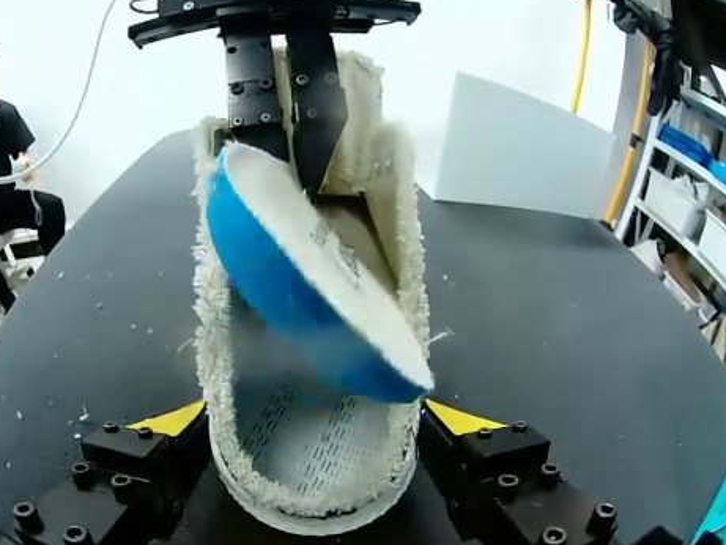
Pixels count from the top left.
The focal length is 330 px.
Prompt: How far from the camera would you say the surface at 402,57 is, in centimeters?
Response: That's 123.2 cm.

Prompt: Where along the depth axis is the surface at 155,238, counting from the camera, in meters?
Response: Somewhere near 0.221 m.

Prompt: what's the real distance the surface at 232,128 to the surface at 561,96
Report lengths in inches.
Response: roughly 74.3 in

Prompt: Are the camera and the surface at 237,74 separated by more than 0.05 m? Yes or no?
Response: yes

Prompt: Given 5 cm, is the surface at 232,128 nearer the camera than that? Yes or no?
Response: no

